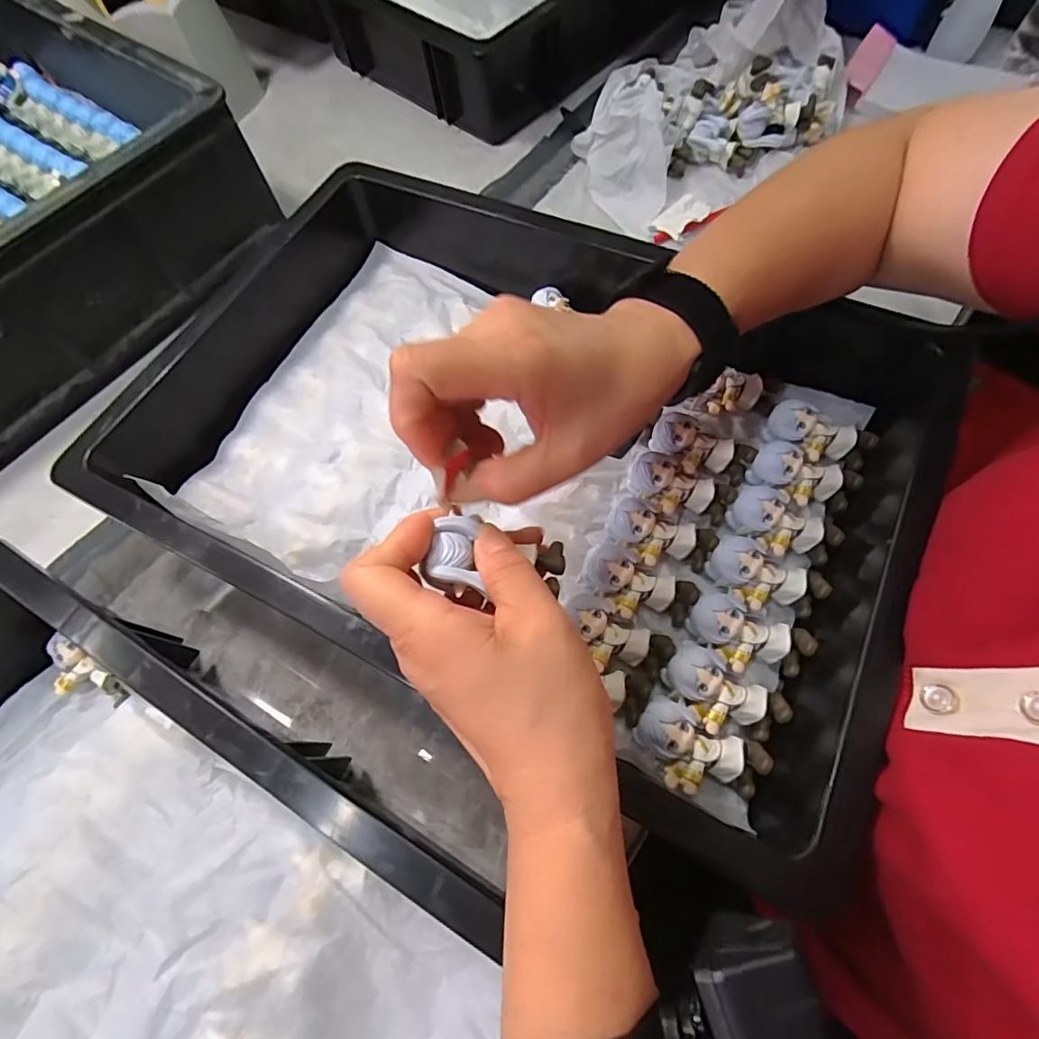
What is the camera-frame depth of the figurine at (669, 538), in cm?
29.7
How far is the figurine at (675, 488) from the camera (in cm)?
30.8
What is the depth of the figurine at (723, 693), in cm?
26.3
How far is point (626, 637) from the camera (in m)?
0.27
